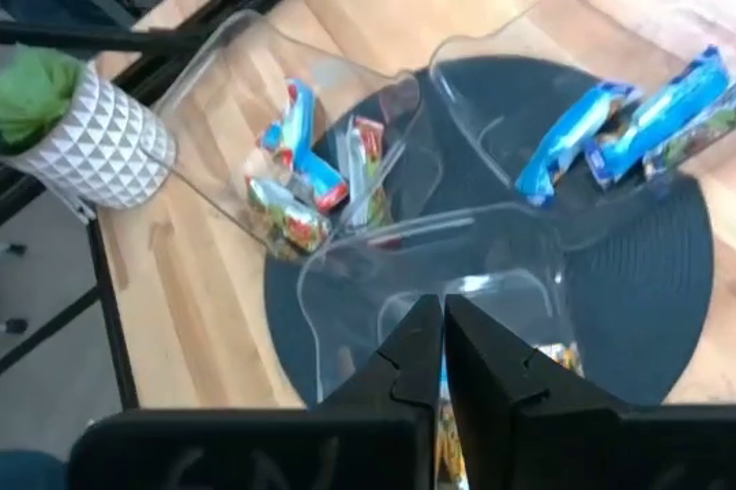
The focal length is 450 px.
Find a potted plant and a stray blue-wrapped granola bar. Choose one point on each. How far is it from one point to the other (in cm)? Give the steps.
Potted plant: pixel (66, 128), depth ≈ 43.0 cm
Stray blue-wrapped granola bar: pixel (608, 95), depth ≈ 35.3 cm
Offset in the image plane ≈ 49.5 cm
Depth offset = 43.0 - 35.3 = 7.7 cm
Distance = √(offset in the image plane² + depth offset²) = √(49.5² + 7.7²) = 50.1 cm
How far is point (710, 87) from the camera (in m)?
0.33
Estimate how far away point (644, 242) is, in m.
0.33
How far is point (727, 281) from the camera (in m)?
0.31
